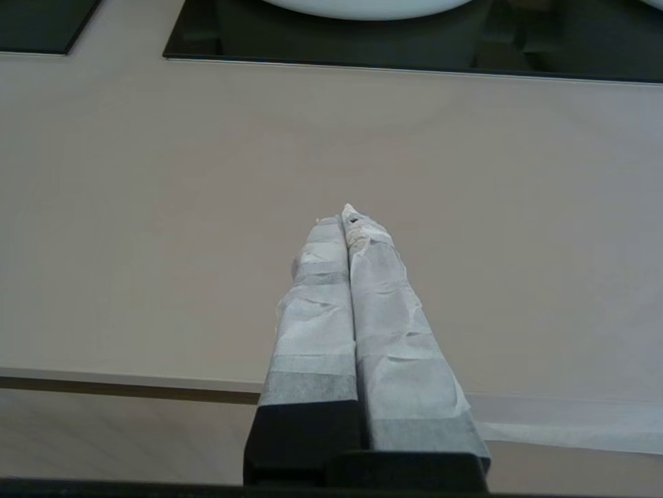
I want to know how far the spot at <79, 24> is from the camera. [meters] about 0.379 m
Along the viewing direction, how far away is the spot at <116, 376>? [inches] about 8.7 in
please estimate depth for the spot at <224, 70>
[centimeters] about 35.1 cm
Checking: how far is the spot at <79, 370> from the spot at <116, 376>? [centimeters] about 2.0 cm
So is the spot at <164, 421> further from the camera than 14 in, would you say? nope
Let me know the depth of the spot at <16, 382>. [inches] about 8.6 in
